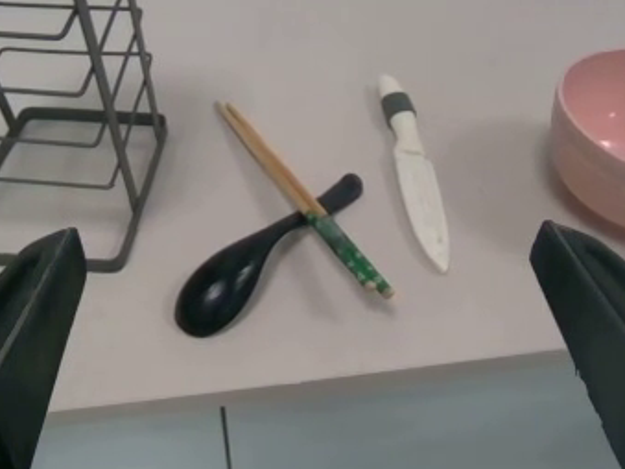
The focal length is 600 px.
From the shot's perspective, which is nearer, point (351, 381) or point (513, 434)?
point (351, 381)

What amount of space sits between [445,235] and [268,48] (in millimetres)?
264

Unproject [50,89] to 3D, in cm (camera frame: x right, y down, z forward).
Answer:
(-21.9, -12.1, 49.8)

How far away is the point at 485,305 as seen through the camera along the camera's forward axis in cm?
37.4

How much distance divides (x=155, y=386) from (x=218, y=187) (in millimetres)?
160

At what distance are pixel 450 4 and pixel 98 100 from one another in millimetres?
369

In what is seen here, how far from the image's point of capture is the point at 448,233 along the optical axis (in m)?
0.415

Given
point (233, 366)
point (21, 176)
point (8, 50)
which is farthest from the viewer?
point (8, 50)

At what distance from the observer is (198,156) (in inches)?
17.80

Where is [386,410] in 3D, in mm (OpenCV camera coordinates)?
(49, 119, 405)

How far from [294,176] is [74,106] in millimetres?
206

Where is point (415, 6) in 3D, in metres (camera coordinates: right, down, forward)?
(0.103, -0.228, 0.634)

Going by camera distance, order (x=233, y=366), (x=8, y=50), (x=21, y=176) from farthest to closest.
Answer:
(x=8, y=50), (x=21, y=176), (x=233, y=366)

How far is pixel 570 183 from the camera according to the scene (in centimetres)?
41.3

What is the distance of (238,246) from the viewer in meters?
0.356

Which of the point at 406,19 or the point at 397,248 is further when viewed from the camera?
the point at 406,19

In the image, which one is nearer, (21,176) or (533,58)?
(21,176)

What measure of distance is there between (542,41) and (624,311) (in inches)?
22.07

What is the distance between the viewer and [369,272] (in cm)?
34.5

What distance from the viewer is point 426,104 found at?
1.694 feet

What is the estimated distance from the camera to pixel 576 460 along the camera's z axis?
609mm

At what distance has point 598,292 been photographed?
4.30 inches

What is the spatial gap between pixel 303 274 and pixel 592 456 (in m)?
0.414
